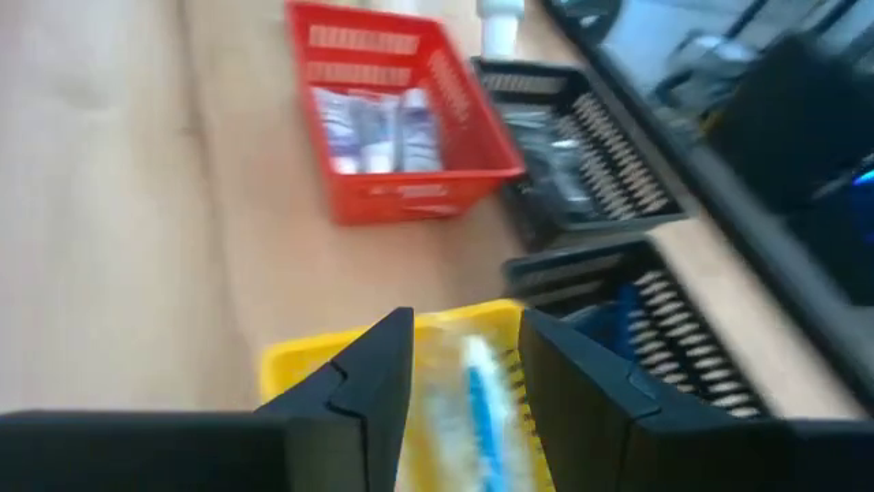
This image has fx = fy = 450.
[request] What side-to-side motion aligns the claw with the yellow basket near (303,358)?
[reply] Left by 6 cm.
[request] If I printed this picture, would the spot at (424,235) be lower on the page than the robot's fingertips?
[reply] No.
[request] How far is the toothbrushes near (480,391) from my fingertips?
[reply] 8 cm.
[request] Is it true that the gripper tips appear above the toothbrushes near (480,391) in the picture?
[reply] Yes.
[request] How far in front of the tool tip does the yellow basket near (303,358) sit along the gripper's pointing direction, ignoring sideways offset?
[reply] 4 cm.
